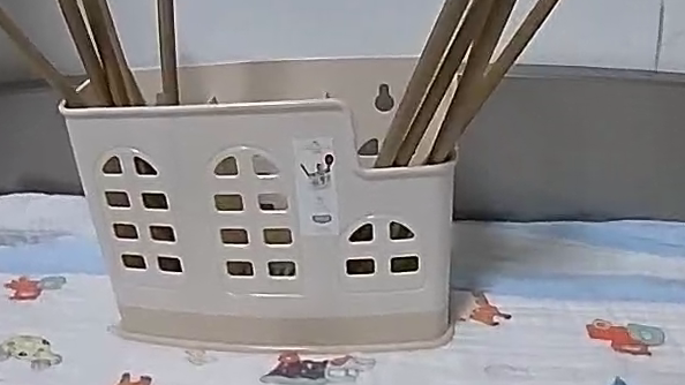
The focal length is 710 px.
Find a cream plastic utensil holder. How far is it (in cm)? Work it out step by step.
Position in the image: (246, 227)
Edges: (94, 217), (451, 200)
Apparent span = √((451 − 94)² + (217 − 200)²) = 357 px
True span ≈ 18.5 cm
Distance from the camera = focal length × true span / apparent span = 710 × 18.5 / 357 = 36.8 cm
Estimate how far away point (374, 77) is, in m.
0.361
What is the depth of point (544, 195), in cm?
46.5
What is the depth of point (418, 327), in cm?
37.5
